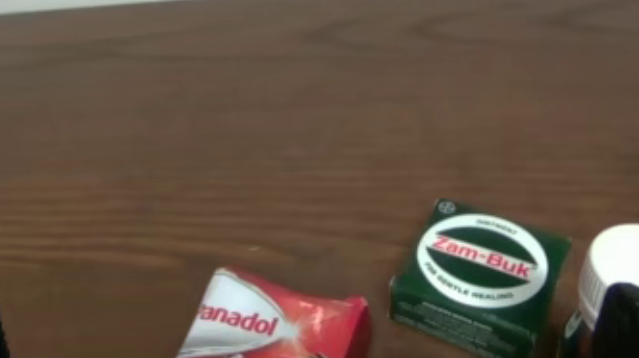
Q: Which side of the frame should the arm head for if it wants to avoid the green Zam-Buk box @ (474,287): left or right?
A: left
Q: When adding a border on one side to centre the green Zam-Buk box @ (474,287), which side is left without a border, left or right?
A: left
